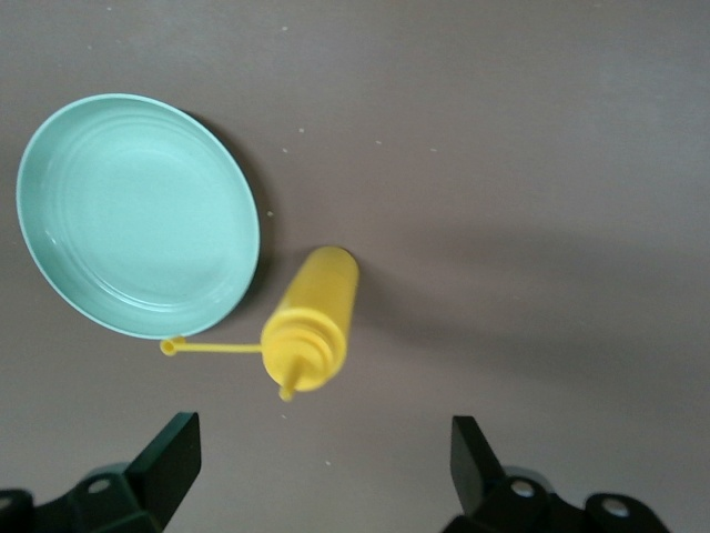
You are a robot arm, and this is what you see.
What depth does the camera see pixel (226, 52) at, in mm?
Around 320 mm.
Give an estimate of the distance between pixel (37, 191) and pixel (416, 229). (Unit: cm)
roughly 30.9 cm
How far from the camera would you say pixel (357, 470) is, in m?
The camera is 0.431 m from pixel (357, 470).
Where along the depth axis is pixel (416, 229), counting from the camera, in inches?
Somewhere near 13.8 in.
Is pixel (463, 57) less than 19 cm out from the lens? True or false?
false
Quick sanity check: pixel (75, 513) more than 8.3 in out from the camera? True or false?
false
